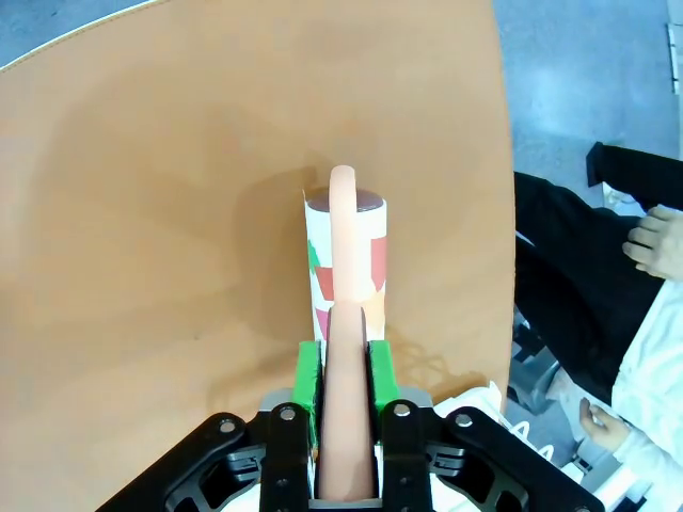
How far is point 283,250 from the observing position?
0.226 m

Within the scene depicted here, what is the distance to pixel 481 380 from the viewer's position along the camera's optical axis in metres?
0.350

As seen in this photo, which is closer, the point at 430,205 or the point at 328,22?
the point at 328,22

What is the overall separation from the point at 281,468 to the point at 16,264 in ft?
0.636

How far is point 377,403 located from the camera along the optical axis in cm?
10.8

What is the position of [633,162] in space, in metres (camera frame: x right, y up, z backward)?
(1.197, 0.406, -1.224)

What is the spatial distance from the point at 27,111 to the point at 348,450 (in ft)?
0.700

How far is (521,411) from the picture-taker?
1.954m

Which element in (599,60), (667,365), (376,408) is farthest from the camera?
(599,60)

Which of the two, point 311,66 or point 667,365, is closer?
point 311,66

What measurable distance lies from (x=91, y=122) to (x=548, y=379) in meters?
1.435

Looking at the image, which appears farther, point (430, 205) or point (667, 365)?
point (667, 365)

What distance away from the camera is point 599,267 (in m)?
0.574

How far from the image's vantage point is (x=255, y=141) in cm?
19.8

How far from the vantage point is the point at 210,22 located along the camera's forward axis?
6.53 inches

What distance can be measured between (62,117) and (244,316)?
15.7cm

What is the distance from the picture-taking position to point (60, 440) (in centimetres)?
20.5

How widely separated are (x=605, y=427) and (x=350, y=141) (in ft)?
2.345

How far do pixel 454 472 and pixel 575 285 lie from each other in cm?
68.2

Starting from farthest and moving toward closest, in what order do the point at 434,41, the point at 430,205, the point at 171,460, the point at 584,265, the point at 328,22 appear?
1. the point at 584,265
2. the point at 430,205
3. the point at 434,41
4. the point at 328,22
5. the point at 171,460

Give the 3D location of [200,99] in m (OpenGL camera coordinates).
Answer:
(-0.072, 0.084, -0.179)

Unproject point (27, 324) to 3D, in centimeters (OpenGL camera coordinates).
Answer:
(-18.7, -3.8, -17.5)

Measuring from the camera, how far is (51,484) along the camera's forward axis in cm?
21.2
